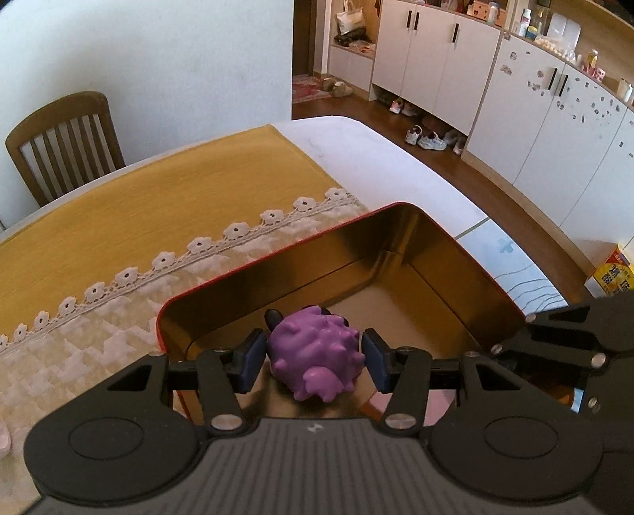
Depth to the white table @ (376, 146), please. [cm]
approx. 36.5 cm
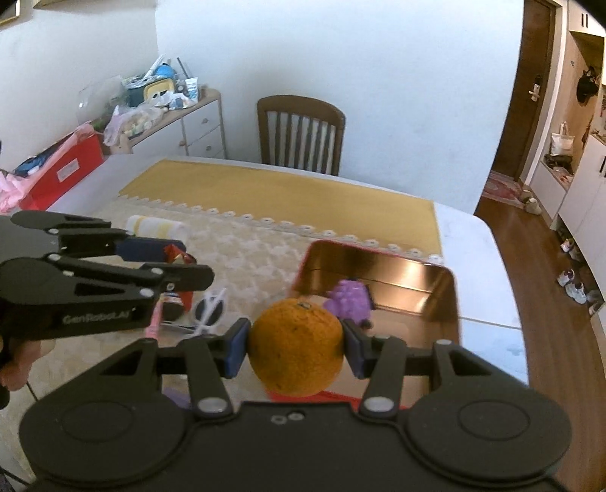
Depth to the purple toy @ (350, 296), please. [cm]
approx. 29.1 cm
